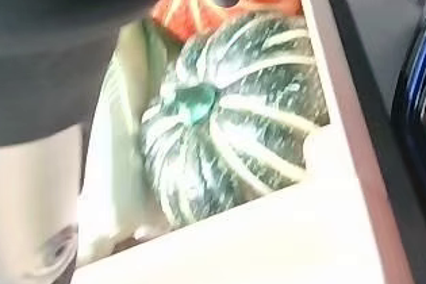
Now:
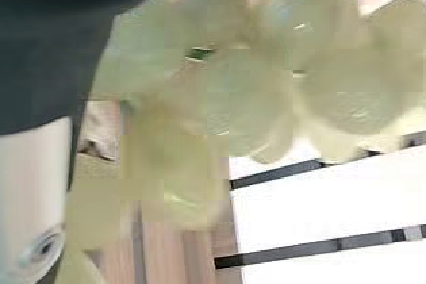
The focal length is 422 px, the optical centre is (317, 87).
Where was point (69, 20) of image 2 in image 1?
on the gripper
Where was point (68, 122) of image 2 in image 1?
on the gripper
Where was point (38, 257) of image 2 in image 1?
on the gripper
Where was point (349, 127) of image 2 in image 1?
out of view
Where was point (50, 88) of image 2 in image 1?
on the gripper
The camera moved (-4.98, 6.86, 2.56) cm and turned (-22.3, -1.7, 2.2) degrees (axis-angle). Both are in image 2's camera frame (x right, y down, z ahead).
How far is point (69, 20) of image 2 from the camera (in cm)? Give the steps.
In image 1: it moves with the camera, so can't triangulate
Estimated depth ≈ 5.3 cm
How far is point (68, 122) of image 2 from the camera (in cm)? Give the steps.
In image 1: it moves with the camera, so can't triangulate
Estimated depth ≈ 6.4 cm
